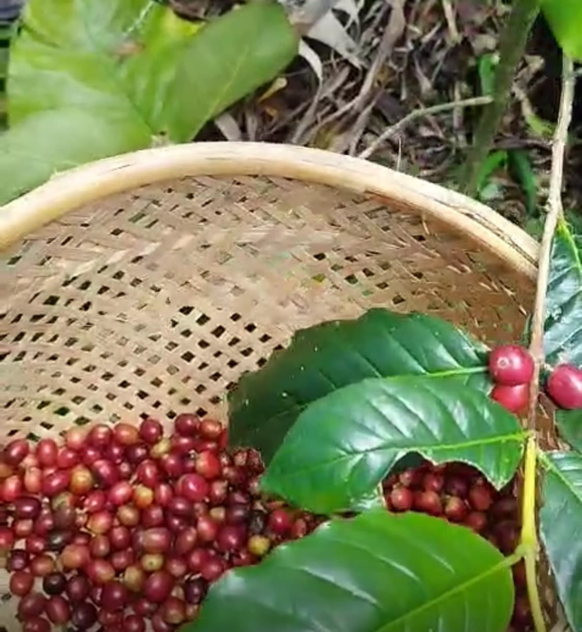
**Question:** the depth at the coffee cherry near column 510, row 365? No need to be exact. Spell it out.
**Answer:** twenty-four inches

